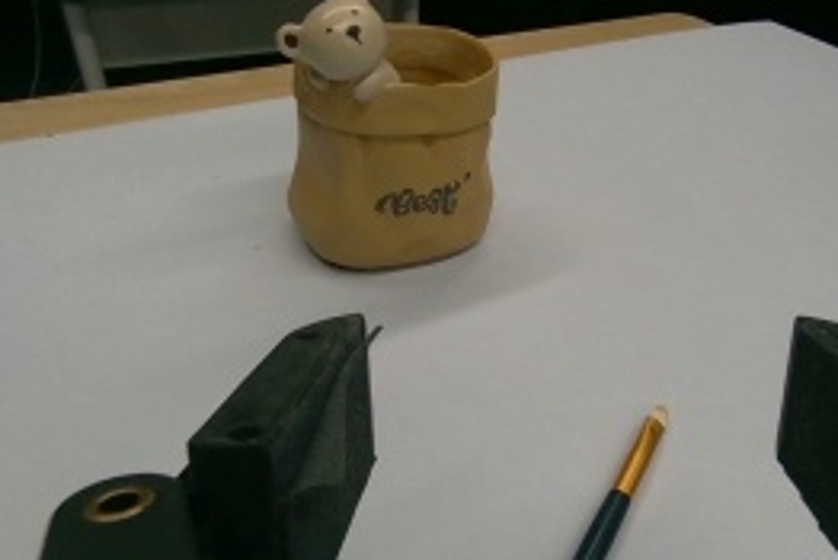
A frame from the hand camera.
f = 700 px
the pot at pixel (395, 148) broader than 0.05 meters Yes.
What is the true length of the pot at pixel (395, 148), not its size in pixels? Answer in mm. Somewhere around 102 millimeters.
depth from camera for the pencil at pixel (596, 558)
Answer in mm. About 190 millimeters from the camera.
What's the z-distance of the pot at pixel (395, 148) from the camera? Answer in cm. 25.2 centimeters from the camera.
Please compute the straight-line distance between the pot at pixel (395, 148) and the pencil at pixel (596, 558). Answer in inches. Roughly 6.2 inches.
